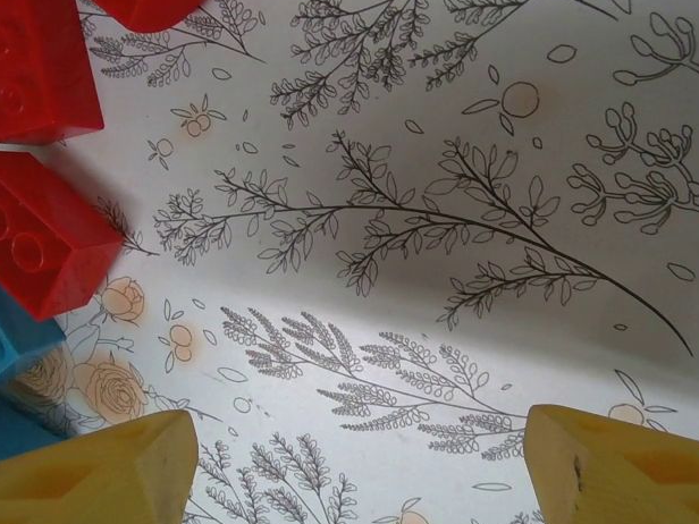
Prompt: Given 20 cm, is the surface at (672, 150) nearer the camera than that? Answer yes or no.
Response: yes

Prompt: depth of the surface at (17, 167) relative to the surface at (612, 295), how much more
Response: around 2.9 cm

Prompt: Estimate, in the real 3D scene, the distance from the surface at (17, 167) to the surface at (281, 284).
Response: around 9.4 cm

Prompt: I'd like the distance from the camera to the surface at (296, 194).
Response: around 13.4 cm

